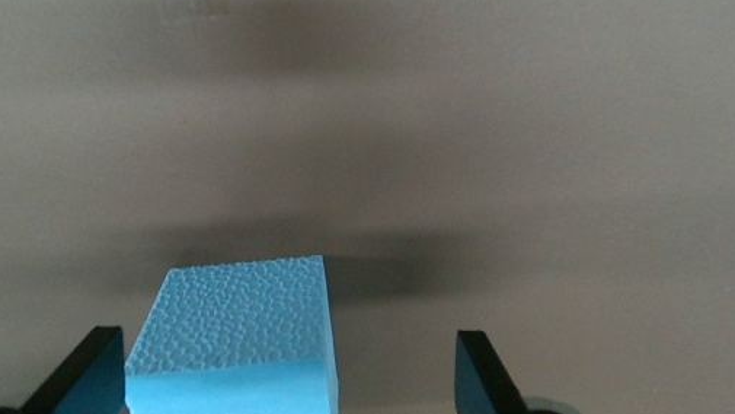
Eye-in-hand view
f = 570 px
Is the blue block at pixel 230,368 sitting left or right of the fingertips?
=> left
